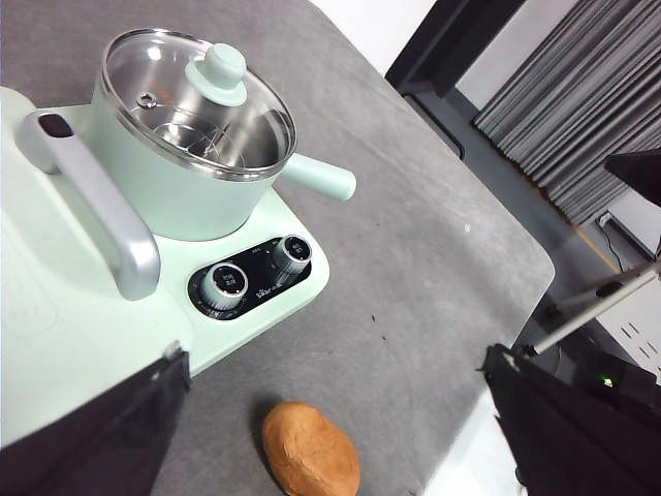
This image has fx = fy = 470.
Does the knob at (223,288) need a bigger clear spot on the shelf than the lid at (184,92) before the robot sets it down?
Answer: no
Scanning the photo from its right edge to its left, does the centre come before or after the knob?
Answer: before
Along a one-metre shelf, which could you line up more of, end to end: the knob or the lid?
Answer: the knob
